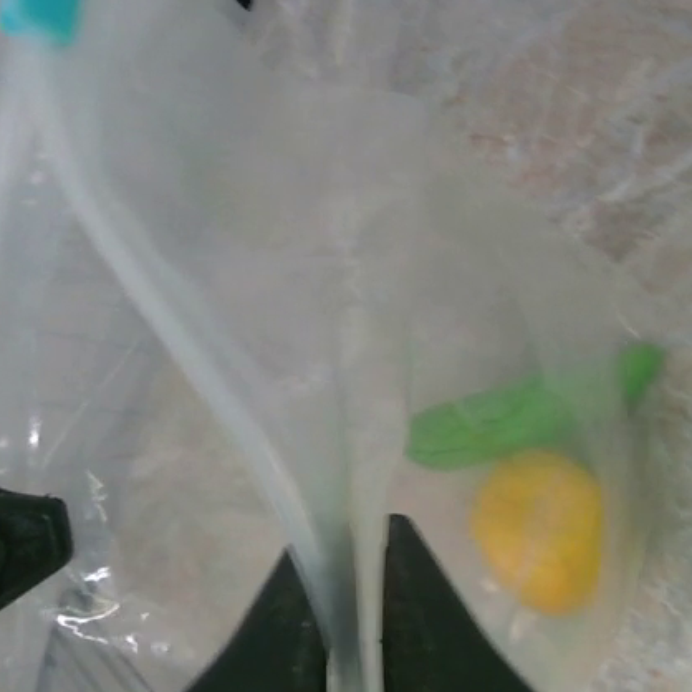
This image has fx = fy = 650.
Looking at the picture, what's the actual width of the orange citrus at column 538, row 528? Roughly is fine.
Looks like 3 inches.
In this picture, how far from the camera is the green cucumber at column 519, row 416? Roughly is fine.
14 inches, roughly.
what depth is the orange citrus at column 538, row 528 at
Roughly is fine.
That's 13 inches.
